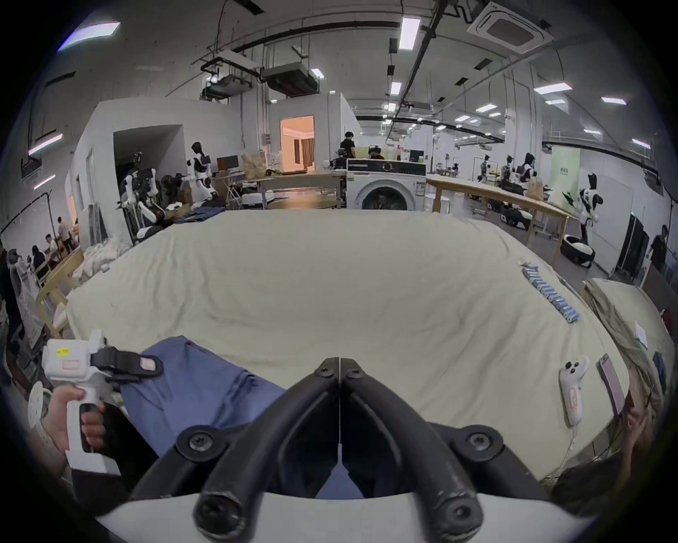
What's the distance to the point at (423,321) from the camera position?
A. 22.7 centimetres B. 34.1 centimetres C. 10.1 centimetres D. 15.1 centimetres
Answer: B
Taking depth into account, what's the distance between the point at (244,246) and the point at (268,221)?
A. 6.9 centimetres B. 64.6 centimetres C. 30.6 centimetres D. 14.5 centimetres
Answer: C
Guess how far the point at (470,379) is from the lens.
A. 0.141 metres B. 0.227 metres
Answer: B
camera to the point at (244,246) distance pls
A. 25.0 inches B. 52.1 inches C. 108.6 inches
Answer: A
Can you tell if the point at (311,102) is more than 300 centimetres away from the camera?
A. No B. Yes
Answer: B
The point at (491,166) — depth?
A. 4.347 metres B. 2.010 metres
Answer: A
